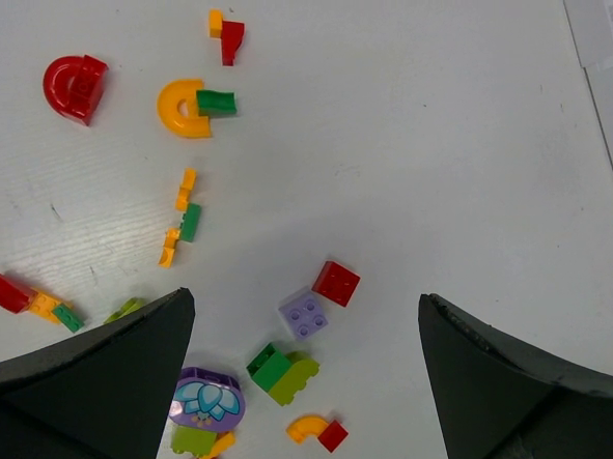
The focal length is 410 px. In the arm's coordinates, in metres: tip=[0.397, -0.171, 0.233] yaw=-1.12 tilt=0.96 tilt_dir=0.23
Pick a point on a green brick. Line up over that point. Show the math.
Green brick: pixel (271, 365)
Spot straight below the gripper: (241, 280)
Error right in the image ≈ 0.023 m
Error up in the image ≈ -0.070 m
Image right, in the arm's axes = (cos(yaw), sin(yaw)) = (cos(-1.12), sin(-1.12)) = (0.436, -0.900)
Image up, in the arm's axes = (-sin(yaw), cos(yaw)) = (0.900, 0.436)
Move = error right × image right + error up × image up = 0.023 × (0.436, -0.900) + (-0.070) × (0.900, 0.436) = (-0.053, -0.051) m
Target = tip + move = (0.397, -0.171) + (-0.053, -0.051) = (0.344, -0.222) m
Distance to move = √((-0.053)² + (-0.051)²) = 0.074 m
Lined up before moving (within 0.02 m)? 0.074 ≥ 0.02, so no
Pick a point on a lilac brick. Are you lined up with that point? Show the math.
Lilac brick: pixel (303, 313)
Spot straight below the gripper: (241, 280)
Error right in the image ≈ 0.052 m
Error up in the image ≈ -0.028 m
Image right, in the arm's axes = (cos(yaw), sin(yaw)) = (cos(-1.12), sin(-1.12)) = (0.436, -0.900)
Image up, in the arm's axes = (-sin(yaw), cos(yaw)) = (0.900, 0.436)
Move = error right × image right + error up × image up = 0.052 × (0.436, -0.900) + (-0.028) × (0.900, 0.436) = (-0.003, -0.059) m
Target = tip + move = (0.397, -0.171) + (-0.003, -0.059) = (0.394, -0.230) m
Distance to move = √((-0.003)² + (-0.059)²) = 0.059 m
Lined up (within 0.02 m)? 0.059 ≥ 0.02, so no
